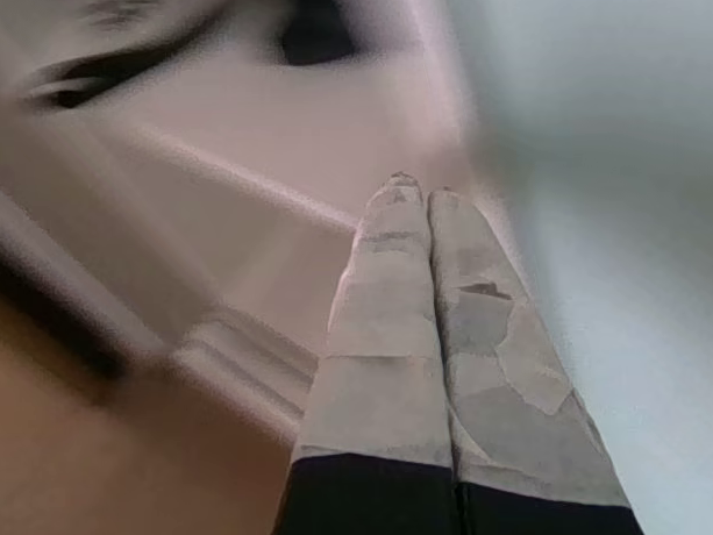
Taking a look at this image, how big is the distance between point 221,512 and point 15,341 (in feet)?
1.202

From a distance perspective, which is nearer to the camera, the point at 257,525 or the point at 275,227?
the point at 257,525

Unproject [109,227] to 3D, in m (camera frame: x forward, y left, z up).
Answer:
(0.912, 0.307, 0.050)

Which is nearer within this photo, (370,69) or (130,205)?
(370,69)

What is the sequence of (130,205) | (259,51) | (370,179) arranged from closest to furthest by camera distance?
(370,179), (259,51), (130,205)

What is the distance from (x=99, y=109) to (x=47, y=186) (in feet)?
0.660

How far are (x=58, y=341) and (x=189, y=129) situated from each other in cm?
60.3

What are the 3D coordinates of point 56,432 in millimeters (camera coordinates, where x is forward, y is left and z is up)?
(1184, 483, -263)

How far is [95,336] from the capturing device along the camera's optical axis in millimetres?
1138

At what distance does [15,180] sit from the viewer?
800 mm

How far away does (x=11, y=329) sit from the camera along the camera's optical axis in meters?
1.004

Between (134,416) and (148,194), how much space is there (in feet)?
1.330

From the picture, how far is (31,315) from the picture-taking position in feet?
3.421

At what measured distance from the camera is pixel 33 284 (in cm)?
102.9

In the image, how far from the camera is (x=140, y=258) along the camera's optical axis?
964 millimetres

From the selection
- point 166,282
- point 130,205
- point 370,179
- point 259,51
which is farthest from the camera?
point 166,282

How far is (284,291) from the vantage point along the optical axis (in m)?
1.084

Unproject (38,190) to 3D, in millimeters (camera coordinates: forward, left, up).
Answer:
(823, 358, 87)

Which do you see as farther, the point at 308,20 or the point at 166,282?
the point at 166,282

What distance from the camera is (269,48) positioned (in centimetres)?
63.4

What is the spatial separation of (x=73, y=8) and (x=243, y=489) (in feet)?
2.111

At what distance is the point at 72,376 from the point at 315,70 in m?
0.701

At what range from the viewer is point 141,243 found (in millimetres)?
954
